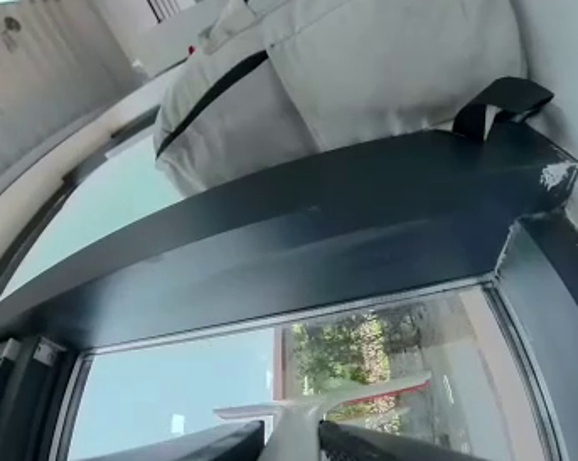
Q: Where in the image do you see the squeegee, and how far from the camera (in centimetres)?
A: x=287, y=455, 7.9cm
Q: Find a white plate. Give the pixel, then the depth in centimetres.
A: white plate not visible
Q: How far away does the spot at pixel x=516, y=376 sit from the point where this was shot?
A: about 15.3cm
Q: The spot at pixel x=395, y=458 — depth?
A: about 5.3cm
